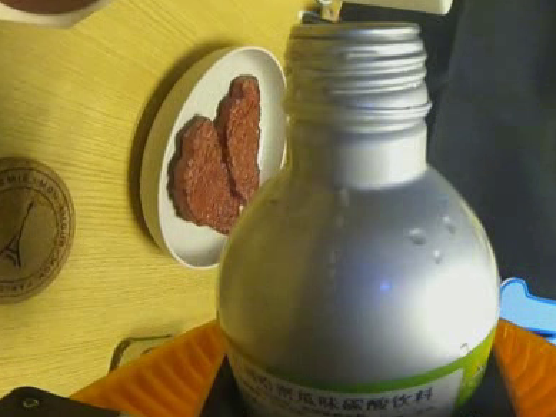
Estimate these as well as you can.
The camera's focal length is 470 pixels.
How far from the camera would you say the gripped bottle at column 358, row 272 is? 84 mm
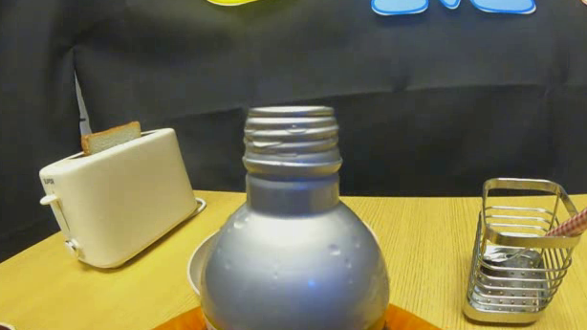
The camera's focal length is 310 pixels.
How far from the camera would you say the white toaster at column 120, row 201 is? 375 mm
